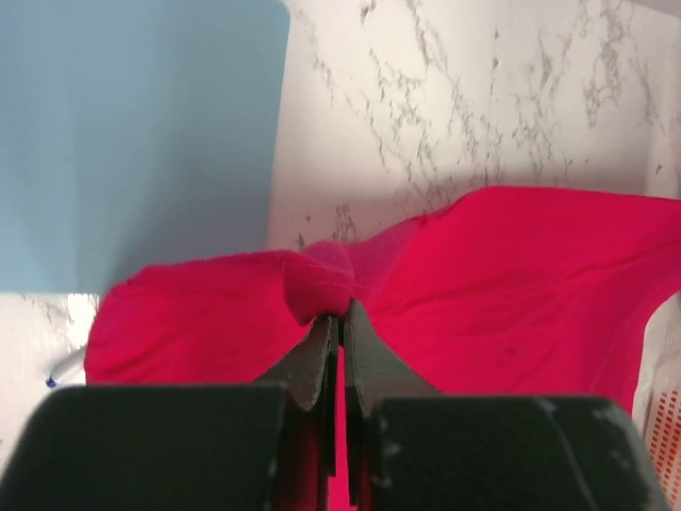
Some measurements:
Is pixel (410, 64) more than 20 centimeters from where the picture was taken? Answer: yes
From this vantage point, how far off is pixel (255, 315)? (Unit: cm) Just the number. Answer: 31.0
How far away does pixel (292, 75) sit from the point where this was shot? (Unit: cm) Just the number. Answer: 30.7
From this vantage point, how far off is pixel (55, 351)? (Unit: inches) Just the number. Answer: 10.7
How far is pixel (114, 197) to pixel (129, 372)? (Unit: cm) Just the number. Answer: 11.9
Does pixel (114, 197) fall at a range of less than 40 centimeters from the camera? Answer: yes
